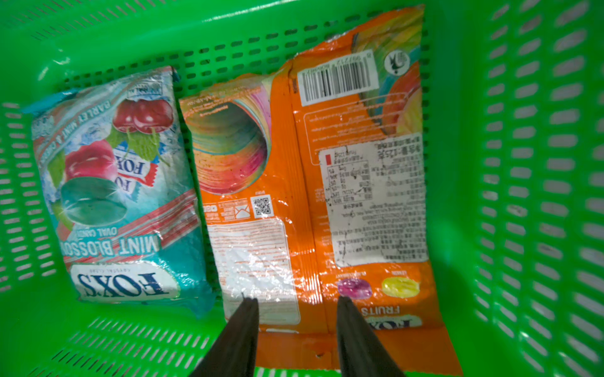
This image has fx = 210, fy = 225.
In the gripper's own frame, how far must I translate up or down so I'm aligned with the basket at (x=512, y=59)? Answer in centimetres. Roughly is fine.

Up: 9 cm.

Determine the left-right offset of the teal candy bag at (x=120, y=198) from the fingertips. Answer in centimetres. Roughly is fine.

Left: 11 cm.

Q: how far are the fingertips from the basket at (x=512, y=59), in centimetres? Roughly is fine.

Approx. 13 cm.

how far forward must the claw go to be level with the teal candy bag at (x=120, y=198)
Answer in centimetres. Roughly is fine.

Approx. 5 cm.

